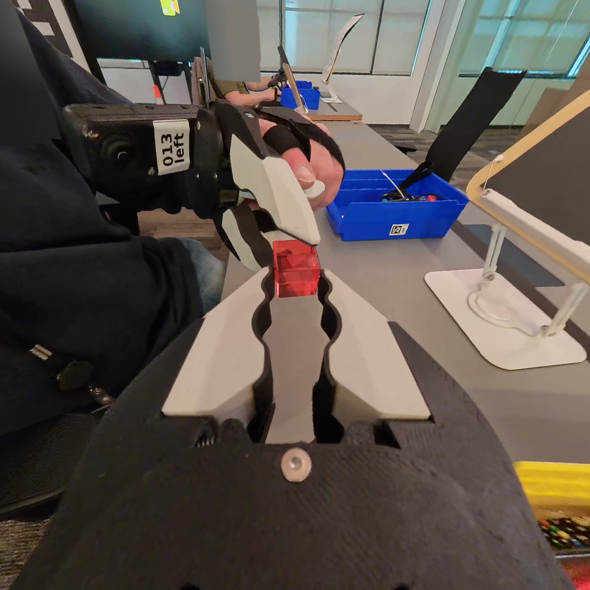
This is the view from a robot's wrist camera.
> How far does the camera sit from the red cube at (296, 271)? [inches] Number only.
5.2
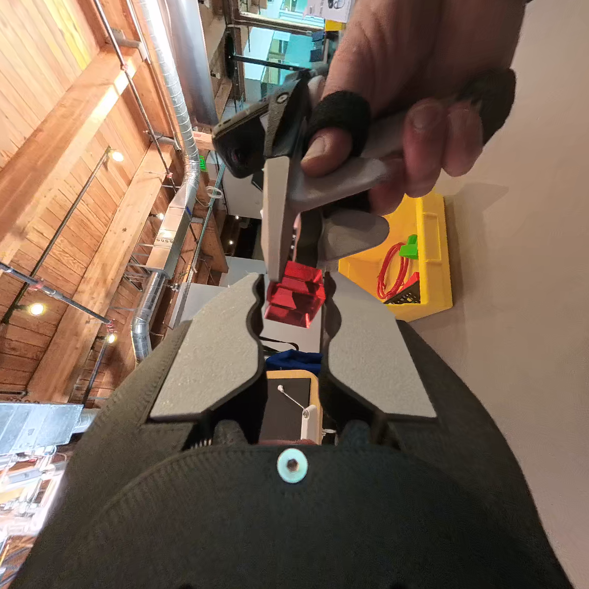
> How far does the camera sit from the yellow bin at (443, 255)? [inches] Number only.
13.7
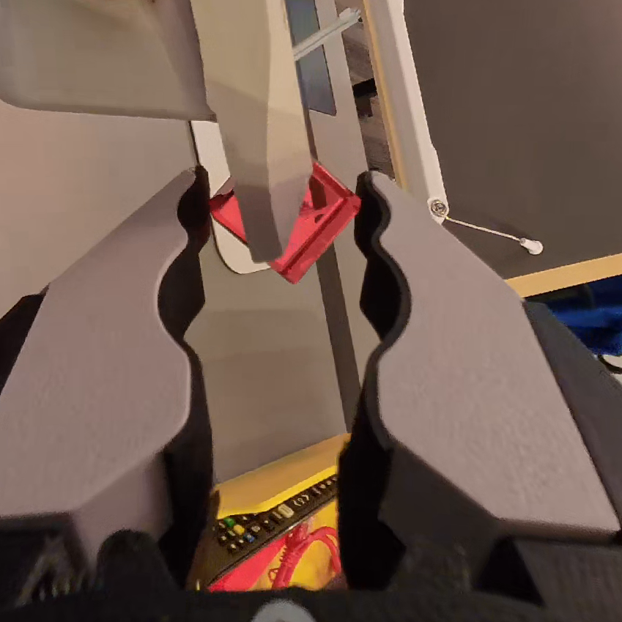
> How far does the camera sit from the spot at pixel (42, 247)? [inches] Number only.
13.3
